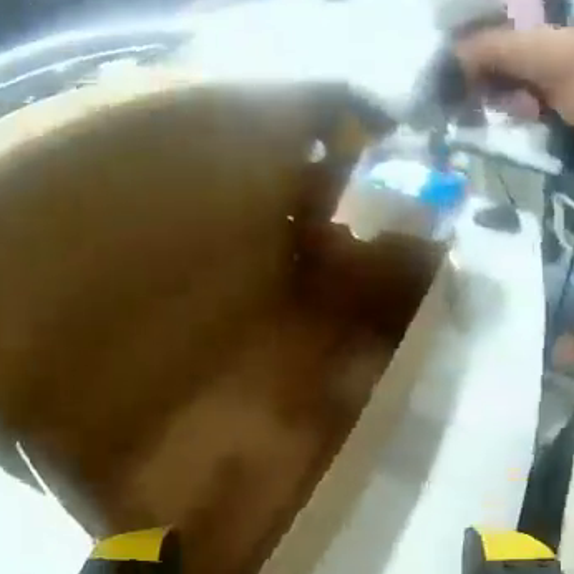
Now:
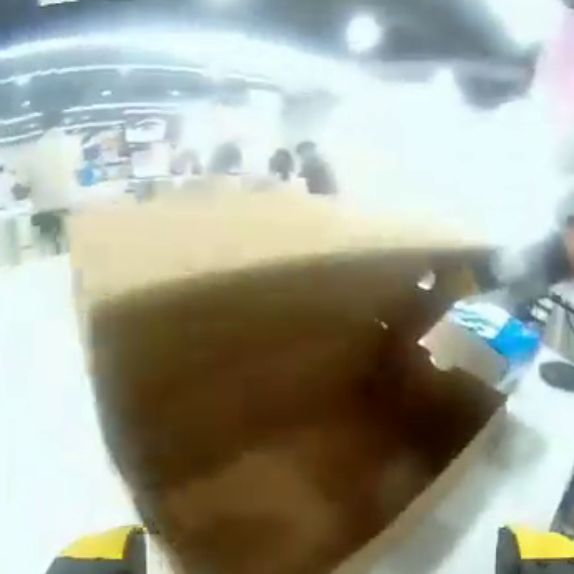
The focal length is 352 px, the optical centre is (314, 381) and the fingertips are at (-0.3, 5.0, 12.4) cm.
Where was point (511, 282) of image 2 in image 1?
[407, 116]
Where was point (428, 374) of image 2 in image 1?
[355, 251]
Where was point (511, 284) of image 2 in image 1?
[408, 118]
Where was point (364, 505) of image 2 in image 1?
[327, 421]
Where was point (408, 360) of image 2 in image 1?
[329, 244]
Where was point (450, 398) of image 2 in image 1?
[387, 269]
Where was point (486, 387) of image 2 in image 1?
[422, 242]
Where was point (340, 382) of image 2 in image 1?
[266, 293]
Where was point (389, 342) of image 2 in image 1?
[301, 233]
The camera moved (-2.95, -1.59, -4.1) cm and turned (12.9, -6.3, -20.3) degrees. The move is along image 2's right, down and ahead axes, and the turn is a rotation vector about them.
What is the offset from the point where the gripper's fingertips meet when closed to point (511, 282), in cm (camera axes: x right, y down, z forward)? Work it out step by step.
Match in image 1: (407, 116)
Lens distortion: too large to triangulate
Depth: about 22.6 cm
Right of the camera: about 14.8 cm
Down from the camera: about -7.3 cm
From the fingertips = (right, down, depth) - fingertips = (14.8, -7.3, 22.6) - (-0.3, 5.0, 12.4) = (15.1, -12.3, 10.2) cm
Between the fingers? no
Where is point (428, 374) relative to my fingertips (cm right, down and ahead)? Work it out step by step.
Match in image 1: (355, 251)
Lens distortion: too large to triangulate
Depth: about 34.4 cm
Right of the camera: about 11.6 cm
Down from the camera: about -0.7 cm
From the fingertips = (right, down, depth) - fingertips = (11.6, -0.7, 34.4) - (-0.3, 5.0, 12.4) = (11.9, -5.7, 22.0) cm
Between the fingers? no
